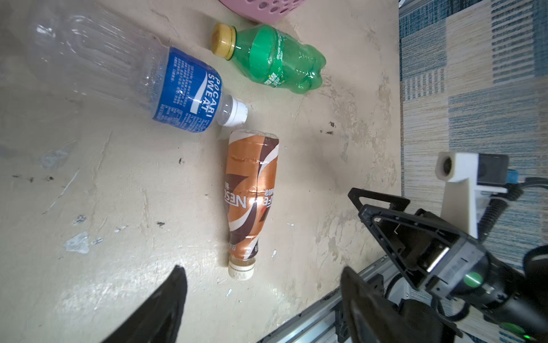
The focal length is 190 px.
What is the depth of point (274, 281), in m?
0.29
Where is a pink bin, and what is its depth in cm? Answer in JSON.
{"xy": [263, 11], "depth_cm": 24.1}
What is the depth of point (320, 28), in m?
0.36
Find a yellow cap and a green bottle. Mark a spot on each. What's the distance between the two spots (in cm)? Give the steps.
Yellow cap: pixel (223, 36), depth ~ 19.9 cm
Green bottle: pixel (276, 62), depth ~ 22.3 cm
Gap in the image plane ~ 5.8 cm
Depth gap = 22.3 - 19.9 = 2.4 cm
Total distance = sqrt(gap in the image plane**2 + depth gap**2) = sqrt(5.8**2 + 2.4**2) = 6.3 cm
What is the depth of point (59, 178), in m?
0.16
